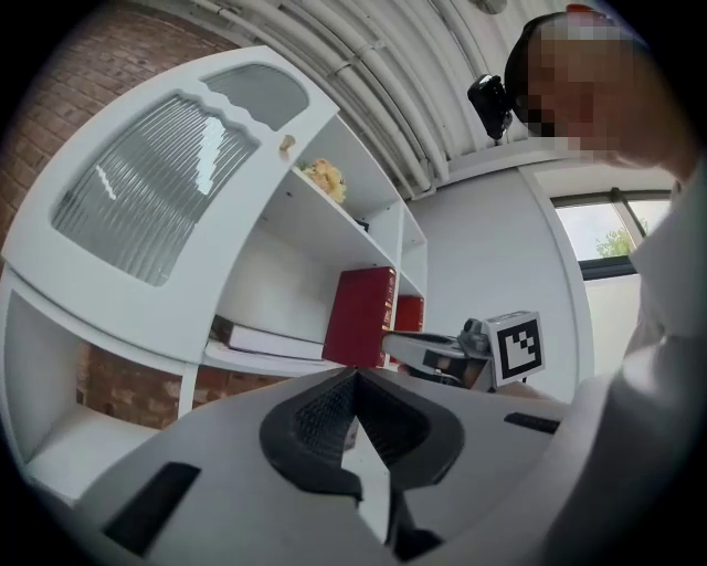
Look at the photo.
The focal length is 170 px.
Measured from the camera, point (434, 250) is 44.4 inches away.
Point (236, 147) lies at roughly 6.7 inches from the camera.
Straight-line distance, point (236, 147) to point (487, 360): 16.1 inches.
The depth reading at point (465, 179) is 47.3 inches.
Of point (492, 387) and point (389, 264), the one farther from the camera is point (389, 264).
